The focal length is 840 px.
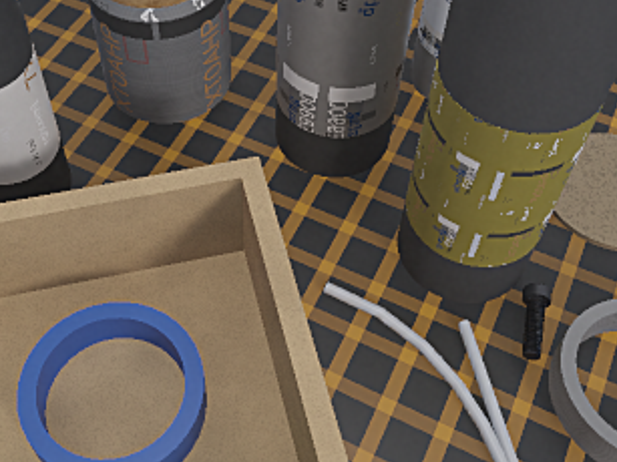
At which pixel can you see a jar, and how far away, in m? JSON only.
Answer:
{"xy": [159, 13], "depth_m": 0.477}

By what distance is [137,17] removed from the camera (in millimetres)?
477

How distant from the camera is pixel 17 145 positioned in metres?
0.46

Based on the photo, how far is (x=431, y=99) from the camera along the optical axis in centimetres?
40.7

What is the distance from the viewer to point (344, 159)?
20.75 inches

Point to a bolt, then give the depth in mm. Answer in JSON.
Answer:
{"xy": [535, 318], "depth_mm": 479}
